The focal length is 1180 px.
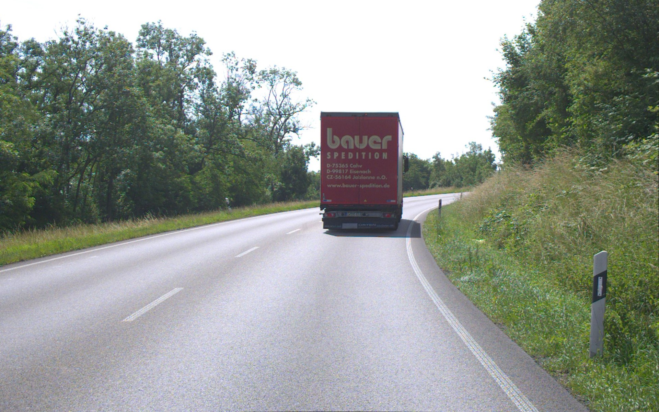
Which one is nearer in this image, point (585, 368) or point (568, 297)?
point (585, 368)

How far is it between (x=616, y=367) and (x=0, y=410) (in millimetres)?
5272

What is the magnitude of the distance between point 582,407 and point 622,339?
2262mm

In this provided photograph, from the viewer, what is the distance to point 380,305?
15308 millimetres

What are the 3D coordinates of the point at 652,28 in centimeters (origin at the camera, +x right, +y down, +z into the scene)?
(747, -396, 2699)

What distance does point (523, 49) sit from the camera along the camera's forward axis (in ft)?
152

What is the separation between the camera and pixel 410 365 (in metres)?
10.2

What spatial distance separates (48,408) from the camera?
320 inches

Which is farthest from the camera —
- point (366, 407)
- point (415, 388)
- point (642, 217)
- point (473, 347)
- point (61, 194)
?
point (61, 194)

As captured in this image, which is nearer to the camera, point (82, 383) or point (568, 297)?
point (82, 383)

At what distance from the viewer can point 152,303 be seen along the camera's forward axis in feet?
49.9

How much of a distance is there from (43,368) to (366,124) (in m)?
28.1

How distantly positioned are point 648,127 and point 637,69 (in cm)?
441

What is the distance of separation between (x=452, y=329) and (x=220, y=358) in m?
3.31

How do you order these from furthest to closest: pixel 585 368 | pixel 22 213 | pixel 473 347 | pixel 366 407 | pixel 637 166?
1. pixel 22 213
2. pixel 637 166
3. pixel 473 347
4. pixel 585 368
5. pixel 366 407

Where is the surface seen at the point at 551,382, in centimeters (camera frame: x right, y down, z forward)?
(180, 144, 945)

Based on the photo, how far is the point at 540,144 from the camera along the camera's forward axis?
4506 centimetres

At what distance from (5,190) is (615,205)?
53.5m

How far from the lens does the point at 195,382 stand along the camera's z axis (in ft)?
30.5

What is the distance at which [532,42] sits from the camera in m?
46.0

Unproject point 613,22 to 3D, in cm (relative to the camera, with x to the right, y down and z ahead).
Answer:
(693, -432, 2850)

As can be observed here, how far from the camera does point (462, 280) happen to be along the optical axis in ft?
63.5

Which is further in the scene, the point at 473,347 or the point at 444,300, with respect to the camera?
the point at 444,300
